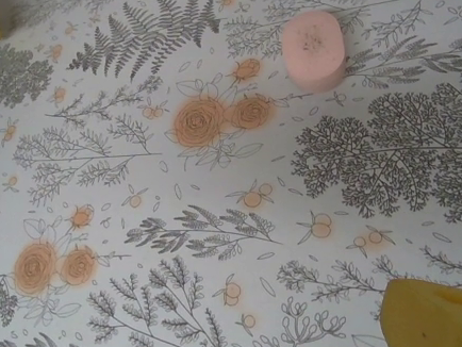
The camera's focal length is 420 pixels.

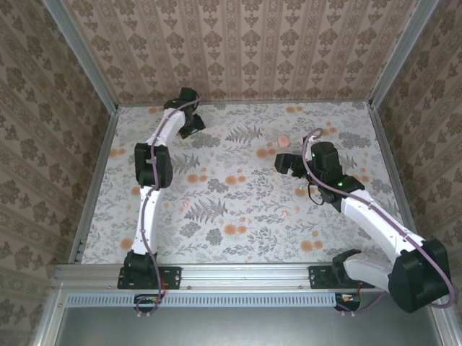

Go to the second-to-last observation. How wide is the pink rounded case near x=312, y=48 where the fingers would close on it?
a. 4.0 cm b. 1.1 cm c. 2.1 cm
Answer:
a. 4.0 cm
